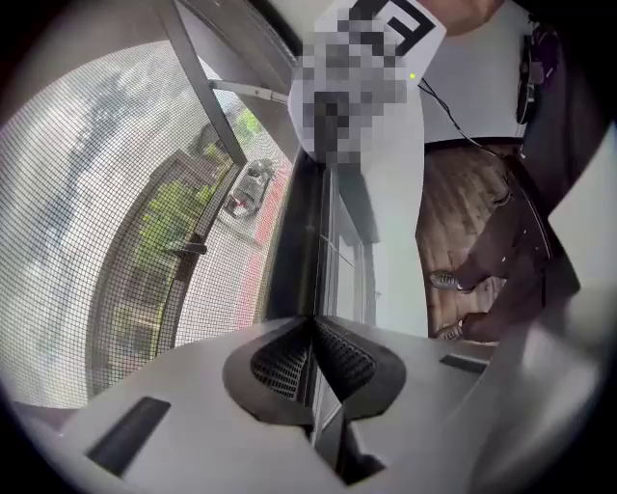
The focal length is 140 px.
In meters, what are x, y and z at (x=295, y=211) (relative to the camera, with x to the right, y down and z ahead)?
(-0.012, -0.034, 0.136)

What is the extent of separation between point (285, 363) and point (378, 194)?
68.0 cm

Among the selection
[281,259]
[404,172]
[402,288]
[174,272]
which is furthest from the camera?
[402,288]

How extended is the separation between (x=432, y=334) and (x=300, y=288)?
100.5 centimetres

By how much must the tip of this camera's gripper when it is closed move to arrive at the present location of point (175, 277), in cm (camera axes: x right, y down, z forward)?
(-30.7, 1.5, 14.9)

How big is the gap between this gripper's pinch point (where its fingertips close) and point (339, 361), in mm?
41

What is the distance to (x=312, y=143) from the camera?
5.85 inches

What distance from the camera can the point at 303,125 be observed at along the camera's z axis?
0.136m

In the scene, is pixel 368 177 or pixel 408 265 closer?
pixel 368 177

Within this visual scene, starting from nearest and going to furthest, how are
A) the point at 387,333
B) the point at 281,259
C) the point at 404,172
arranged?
the point at 387,333
the point at 281,259
the point at 404,172

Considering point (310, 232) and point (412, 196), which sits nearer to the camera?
point (310, 232)

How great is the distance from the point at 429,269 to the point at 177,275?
1231mm

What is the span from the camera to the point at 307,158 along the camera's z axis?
6.23 inches

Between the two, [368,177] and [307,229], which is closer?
[307,229]

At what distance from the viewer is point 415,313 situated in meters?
0.674

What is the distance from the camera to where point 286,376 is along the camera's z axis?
7.4cm

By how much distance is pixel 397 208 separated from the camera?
2.120 ft

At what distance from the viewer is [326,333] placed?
86 mm

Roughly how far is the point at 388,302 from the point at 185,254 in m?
0.980

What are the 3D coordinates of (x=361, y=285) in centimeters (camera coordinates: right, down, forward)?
(35.3, 25.4, 92.8)

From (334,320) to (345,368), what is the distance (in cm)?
3.3

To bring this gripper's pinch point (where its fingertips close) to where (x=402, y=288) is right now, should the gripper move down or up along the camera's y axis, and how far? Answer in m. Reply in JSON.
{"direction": "down", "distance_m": 0.196}

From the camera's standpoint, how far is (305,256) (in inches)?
5.15

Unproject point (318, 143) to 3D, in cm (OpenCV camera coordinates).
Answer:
(1.2, -12.1, 14.8)

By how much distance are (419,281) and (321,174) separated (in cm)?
92.4

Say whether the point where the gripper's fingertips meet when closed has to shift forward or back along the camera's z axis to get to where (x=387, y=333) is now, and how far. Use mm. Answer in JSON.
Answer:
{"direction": "back", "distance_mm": 40}

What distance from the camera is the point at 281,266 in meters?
0.120
